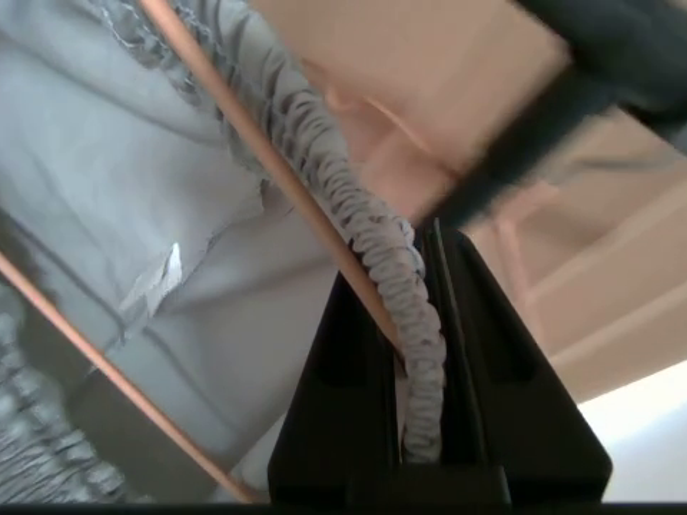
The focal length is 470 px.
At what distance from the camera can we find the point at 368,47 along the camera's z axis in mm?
314

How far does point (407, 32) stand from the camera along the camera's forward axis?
30.6cm

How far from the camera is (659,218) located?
1.584ft

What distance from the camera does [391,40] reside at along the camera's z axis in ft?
1.019

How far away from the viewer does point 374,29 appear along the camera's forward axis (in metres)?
0.306

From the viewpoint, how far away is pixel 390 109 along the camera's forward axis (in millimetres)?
350

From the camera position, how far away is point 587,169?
430mm

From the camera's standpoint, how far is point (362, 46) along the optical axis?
1.029 feet

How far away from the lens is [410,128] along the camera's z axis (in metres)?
0.362
